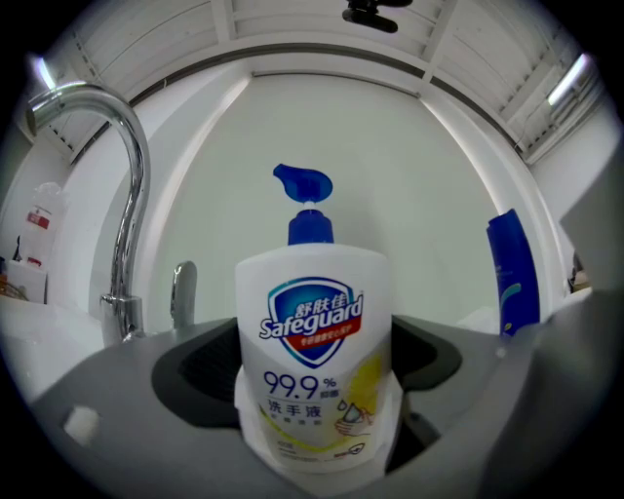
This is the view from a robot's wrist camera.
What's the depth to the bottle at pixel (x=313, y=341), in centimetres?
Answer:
About 6.8 cm from the camera.
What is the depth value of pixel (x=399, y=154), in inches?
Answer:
Close to 18.5 in.
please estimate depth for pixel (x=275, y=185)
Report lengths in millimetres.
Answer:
Close to 366 mm.
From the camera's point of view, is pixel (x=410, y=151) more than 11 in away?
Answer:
yes
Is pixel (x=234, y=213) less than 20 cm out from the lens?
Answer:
no
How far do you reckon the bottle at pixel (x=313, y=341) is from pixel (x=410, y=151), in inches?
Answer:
Approximately 29.3 in.
